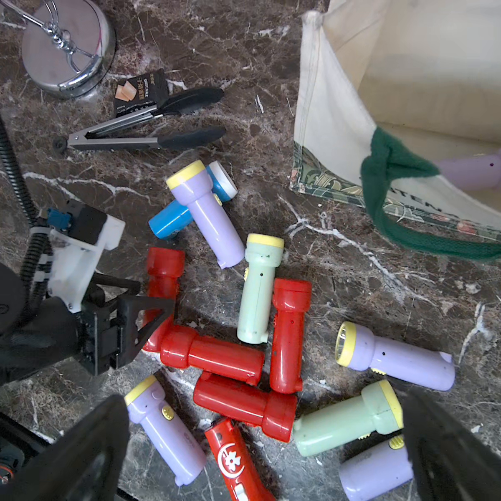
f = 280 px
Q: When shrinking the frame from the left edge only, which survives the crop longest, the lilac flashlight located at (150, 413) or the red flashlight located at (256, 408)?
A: The red flashlight
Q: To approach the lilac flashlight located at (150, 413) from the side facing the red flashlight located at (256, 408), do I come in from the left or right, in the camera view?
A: Right
